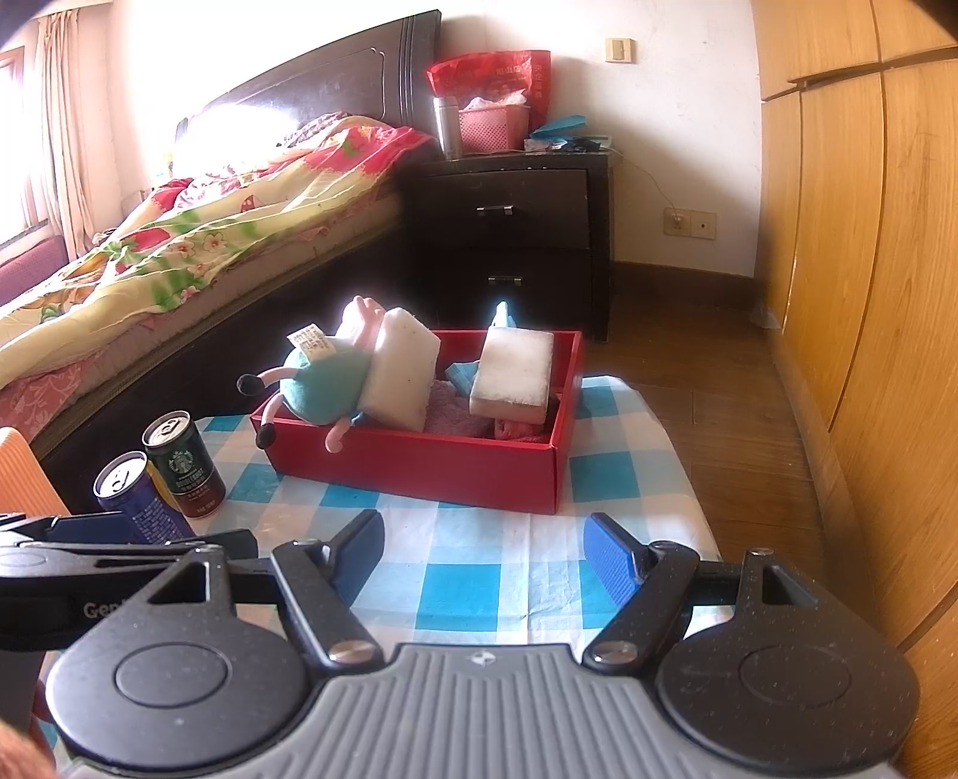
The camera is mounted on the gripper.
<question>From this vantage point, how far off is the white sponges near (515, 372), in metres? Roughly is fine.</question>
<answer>0.36 metres</answer>
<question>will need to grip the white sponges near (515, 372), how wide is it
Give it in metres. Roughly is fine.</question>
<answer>0.06 metres</answer>
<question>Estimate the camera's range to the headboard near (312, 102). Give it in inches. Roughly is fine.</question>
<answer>50 inches</answer>
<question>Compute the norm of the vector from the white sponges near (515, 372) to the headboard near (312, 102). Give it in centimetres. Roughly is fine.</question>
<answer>158 centimetres</answer>
